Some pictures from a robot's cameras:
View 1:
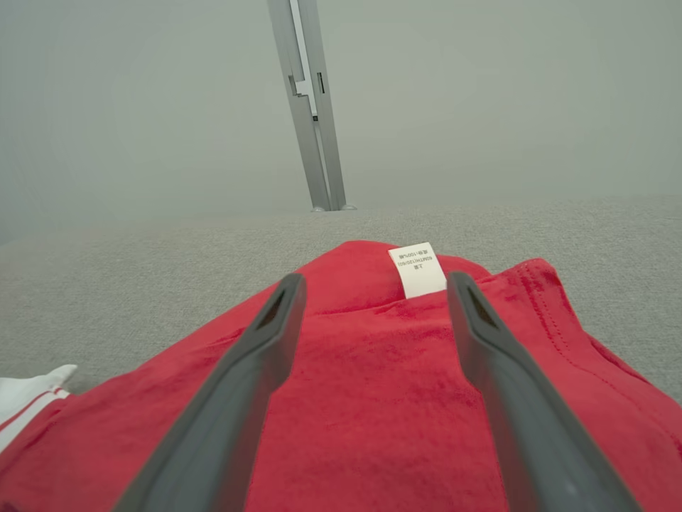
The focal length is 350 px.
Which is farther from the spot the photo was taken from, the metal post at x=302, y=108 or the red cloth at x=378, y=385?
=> metal post
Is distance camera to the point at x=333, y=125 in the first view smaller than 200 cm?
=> Yes.
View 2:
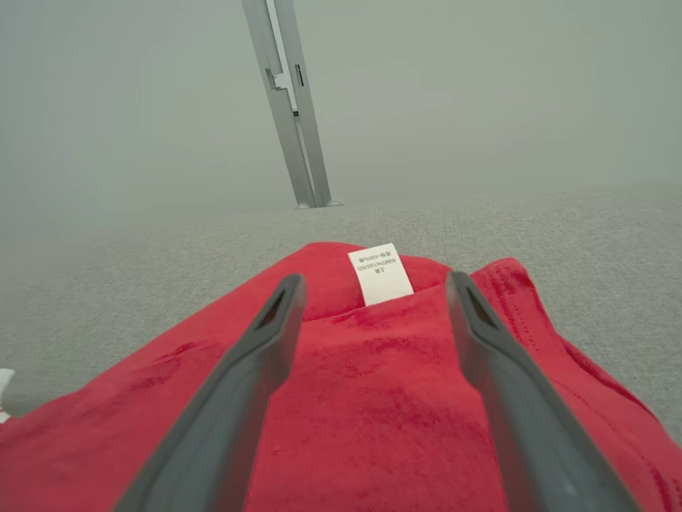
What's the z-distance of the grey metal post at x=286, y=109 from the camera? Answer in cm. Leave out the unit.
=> 67.0
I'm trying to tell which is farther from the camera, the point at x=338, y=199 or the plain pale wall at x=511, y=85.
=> point at x=338, y=199
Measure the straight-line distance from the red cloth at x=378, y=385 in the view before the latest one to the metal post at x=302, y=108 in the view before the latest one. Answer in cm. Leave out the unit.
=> 63.0
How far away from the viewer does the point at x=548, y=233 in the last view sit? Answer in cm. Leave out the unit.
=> 29.7
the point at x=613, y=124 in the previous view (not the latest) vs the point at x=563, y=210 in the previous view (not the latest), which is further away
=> point at x=613, y=124 in the previous view (not the latest)
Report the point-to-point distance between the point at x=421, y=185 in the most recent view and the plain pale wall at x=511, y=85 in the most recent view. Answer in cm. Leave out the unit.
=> 23.8
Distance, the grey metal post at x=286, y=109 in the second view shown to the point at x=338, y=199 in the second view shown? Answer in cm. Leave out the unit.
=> 20.4
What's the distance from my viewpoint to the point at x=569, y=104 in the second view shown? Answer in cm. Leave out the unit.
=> 58.8
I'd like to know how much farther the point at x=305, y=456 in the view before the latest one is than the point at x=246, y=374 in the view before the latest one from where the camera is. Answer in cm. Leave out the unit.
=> 7.8
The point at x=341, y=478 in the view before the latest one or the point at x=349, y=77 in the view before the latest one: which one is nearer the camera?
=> point at x=341, y=478 in the view before the latest one
